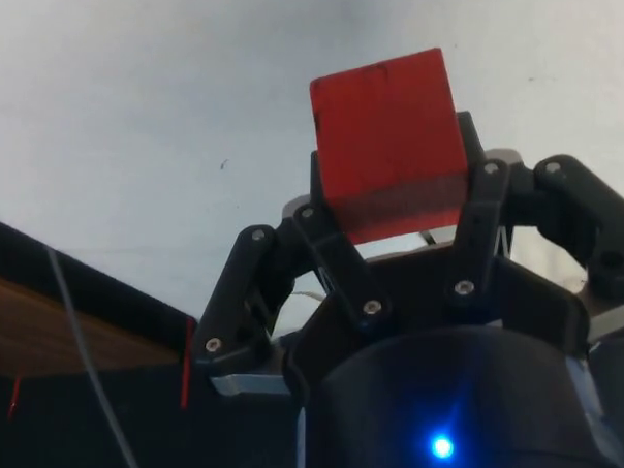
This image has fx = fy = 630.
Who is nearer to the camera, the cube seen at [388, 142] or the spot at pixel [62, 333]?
The cube seen at [388, 142]
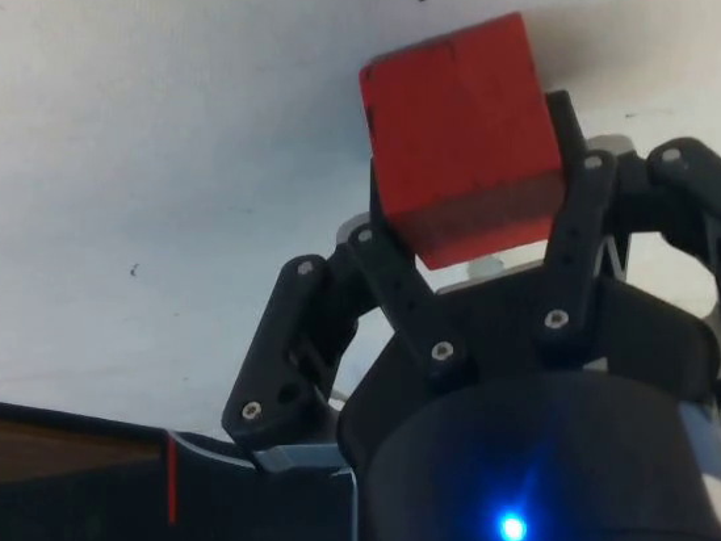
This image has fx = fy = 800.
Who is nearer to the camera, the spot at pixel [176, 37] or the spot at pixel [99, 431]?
The spot at pixel [176, 37]
